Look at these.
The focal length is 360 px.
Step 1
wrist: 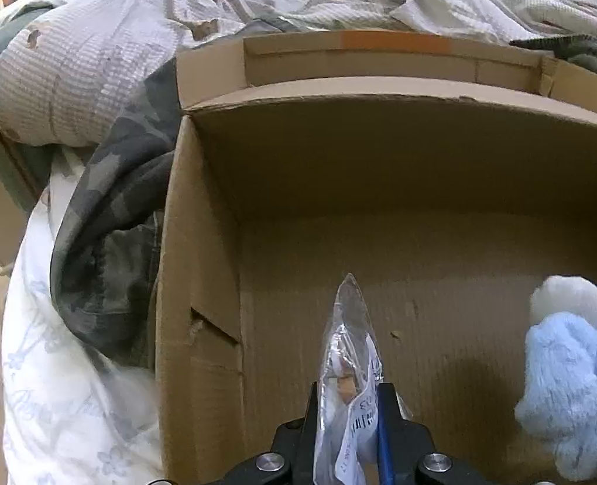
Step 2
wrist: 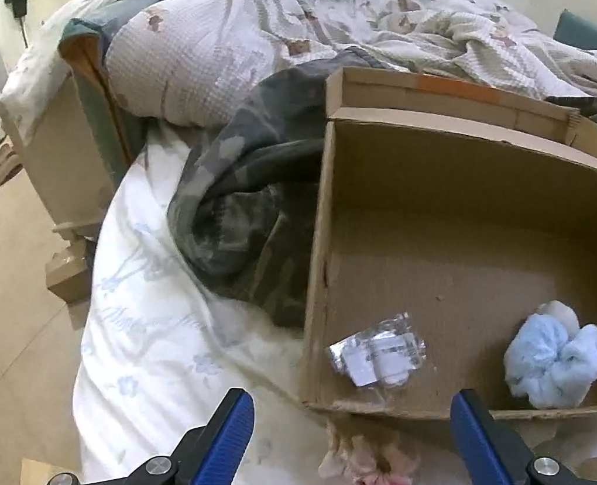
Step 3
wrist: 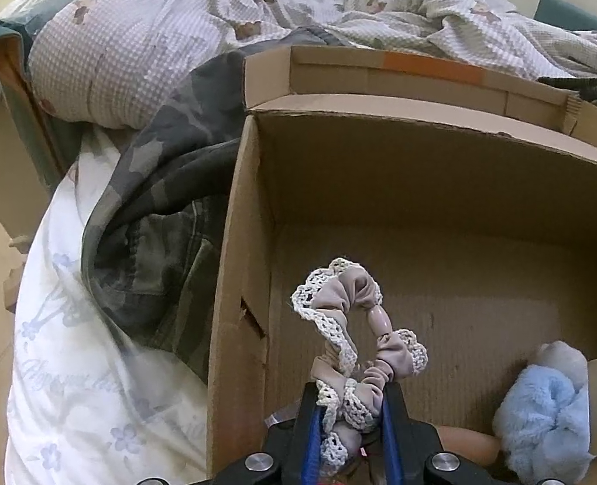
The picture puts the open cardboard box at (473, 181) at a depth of 19.1 cm.
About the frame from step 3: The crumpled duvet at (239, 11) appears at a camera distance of 53.7 cm.
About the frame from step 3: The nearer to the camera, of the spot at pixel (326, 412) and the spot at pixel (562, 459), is the spot at pixel (326, 412).
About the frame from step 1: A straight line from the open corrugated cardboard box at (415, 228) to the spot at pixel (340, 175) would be 7.0 cm long.
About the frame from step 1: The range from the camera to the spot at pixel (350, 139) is 17.0 cm.
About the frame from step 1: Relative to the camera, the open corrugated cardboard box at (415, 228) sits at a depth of 23.3 cm.
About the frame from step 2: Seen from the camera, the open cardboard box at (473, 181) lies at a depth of 26.4 cm.
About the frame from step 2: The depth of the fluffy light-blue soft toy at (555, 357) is 19.8 cm.
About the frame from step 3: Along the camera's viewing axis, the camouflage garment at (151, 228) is 23.7 cm out.
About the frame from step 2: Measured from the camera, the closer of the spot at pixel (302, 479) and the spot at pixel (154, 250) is the spot at pixel (302, 479).
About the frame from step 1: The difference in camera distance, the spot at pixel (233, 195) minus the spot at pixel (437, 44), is -7.4 cm.
